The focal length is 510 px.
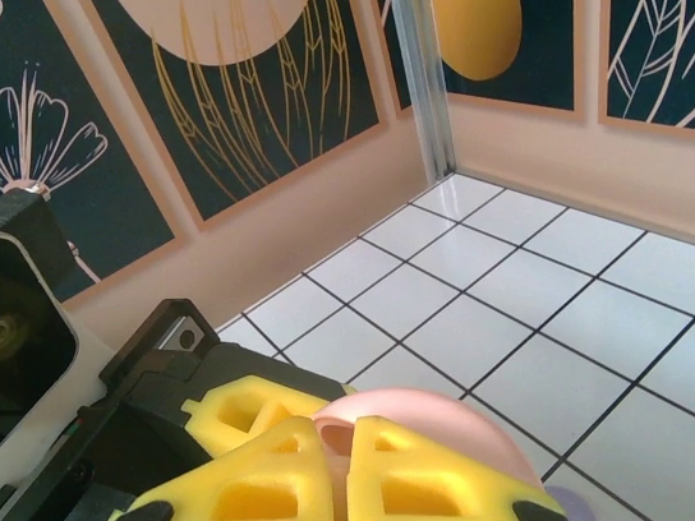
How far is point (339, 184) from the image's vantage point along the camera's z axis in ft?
2.529

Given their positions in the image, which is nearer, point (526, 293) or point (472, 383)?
point (472, 383)

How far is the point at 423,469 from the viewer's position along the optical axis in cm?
7.1

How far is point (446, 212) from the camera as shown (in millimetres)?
729

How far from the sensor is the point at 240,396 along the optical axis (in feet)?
0.429

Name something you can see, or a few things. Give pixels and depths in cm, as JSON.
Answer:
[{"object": "pink lid", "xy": [432, 418], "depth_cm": 9.5}]

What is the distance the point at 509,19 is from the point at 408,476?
675 mm

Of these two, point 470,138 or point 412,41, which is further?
point 470,138

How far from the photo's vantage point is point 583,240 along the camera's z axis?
60.5cm

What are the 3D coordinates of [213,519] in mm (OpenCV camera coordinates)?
(-17, 32, 62)

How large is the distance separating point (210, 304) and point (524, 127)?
503 millimetres

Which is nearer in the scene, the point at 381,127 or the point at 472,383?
the point at 472,383

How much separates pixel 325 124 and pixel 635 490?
1.837 ft

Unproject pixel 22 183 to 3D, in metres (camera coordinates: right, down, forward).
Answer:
(-0.351, -0.083, 0.529)

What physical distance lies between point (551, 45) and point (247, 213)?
0.436 metres

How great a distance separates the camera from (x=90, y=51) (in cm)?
52.5

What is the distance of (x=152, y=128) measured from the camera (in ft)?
1.930

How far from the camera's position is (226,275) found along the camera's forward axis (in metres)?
0.711
